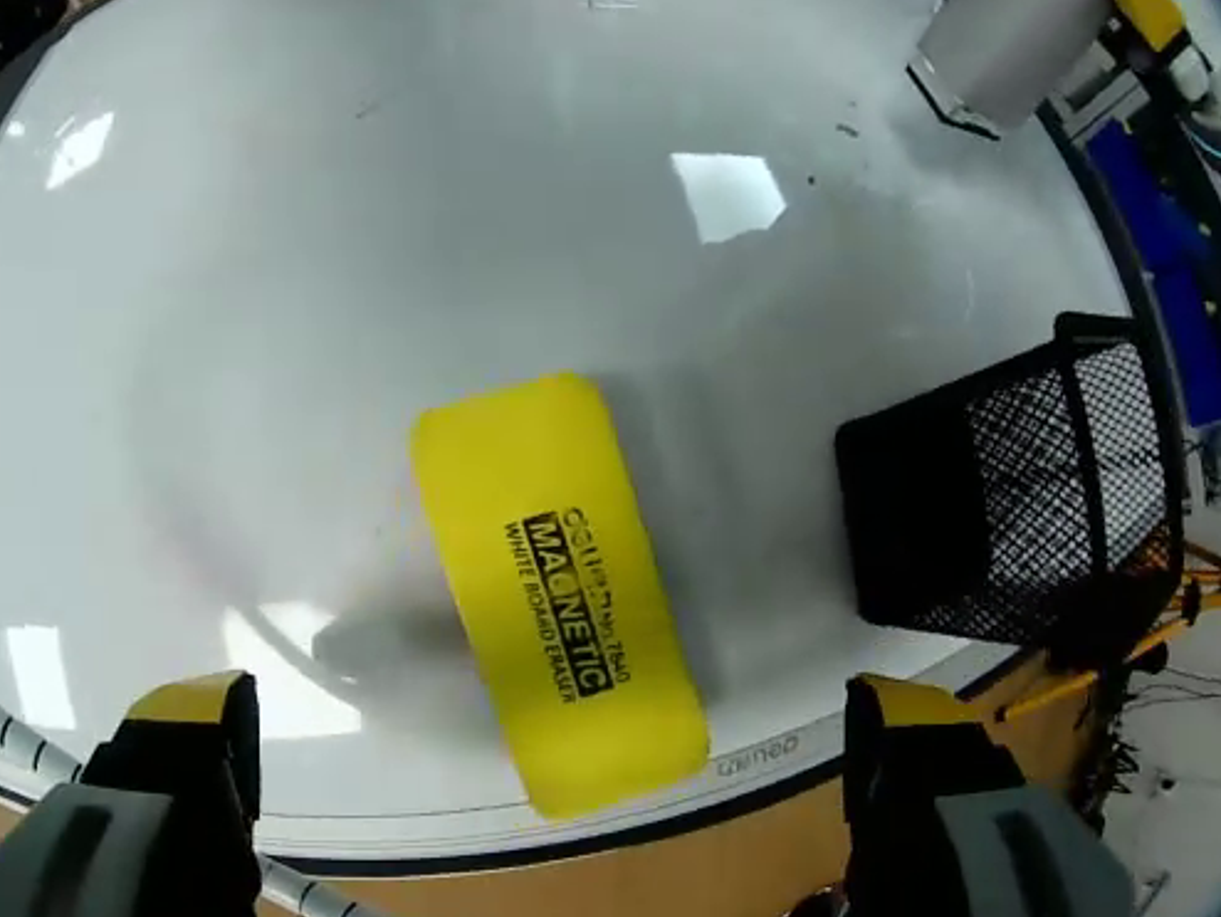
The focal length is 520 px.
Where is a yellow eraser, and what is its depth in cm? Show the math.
Position in the image: (547, 557)
Opposite edges: (466, 624), (652, 566)
Size in pixels = sqrt((652 - 466)^2 + (624 - 566)^2) = 195 px
Actual size ≈ 4.7 cm
Depth = focal length * actual size / size in pixels = 520 * 4.7 / 195 = 12.5 cm
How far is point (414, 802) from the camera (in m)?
0.132
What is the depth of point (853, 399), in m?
0.163
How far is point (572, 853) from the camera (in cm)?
13.8
